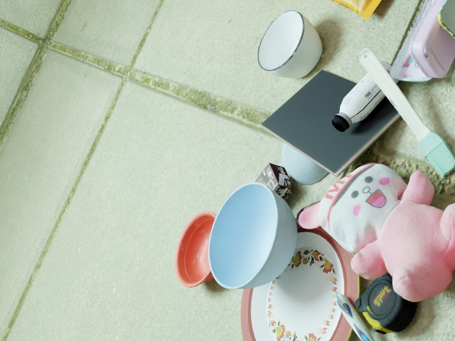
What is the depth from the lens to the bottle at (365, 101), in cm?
75.2
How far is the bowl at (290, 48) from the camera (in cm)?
93.2
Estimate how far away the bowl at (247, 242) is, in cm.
77.1
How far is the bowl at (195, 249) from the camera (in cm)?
92.1
